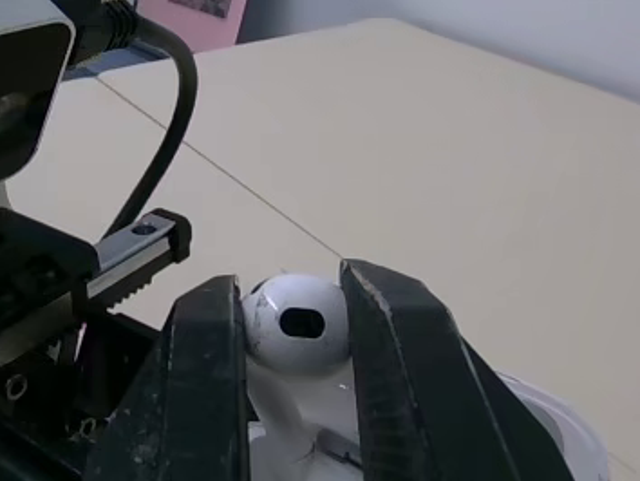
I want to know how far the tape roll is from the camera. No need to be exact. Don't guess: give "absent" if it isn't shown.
absent
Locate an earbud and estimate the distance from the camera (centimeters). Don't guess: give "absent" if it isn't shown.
290,319, 9 cm
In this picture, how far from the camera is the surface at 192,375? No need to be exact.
7 cm
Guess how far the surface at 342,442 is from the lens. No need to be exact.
10 cm
